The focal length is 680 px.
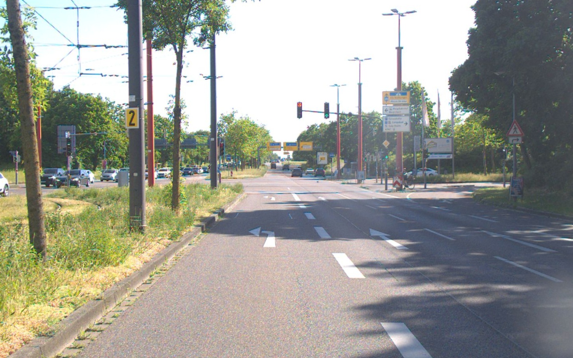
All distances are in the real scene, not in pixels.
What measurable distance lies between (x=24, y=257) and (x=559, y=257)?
9711mm

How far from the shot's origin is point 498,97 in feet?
129

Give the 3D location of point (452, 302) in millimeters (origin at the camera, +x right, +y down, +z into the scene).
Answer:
(2003, 1429, 8273)

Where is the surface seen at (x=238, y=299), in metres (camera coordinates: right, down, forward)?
(-0.58, 1.37, 8.15)

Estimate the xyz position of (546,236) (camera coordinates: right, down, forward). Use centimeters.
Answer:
(657, 139, 1735)

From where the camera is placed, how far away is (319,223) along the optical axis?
64.9ft

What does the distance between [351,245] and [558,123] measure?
71.1ft

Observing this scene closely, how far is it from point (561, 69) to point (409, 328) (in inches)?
1037

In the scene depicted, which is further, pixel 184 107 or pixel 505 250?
pixel 184 107

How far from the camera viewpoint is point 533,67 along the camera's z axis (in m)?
27.7

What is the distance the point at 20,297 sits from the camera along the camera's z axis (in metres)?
6.50

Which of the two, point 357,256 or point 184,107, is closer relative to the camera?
point 357,256

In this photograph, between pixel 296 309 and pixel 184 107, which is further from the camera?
pixel 184 107

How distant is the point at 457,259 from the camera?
489 inches

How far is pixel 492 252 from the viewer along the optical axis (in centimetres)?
1358

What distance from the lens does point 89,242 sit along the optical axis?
9.17m

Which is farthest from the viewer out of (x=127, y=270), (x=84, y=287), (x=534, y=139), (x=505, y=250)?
(x=534, y=139)

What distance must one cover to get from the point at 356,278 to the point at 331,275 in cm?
51

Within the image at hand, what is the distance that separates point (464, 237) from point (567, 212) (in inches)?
386

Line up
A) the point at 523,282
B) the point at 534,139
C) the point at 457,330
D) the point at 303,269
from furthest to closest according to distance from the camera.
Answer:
the point at 534,139
the point at 303,269
the point at 523,282
the point at 457,330

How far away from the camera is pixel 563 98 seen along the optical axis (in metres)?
28.2

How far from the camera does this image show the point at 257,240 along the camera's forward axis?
1518 centimetres

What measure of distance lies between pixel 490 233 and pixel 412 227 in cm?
228
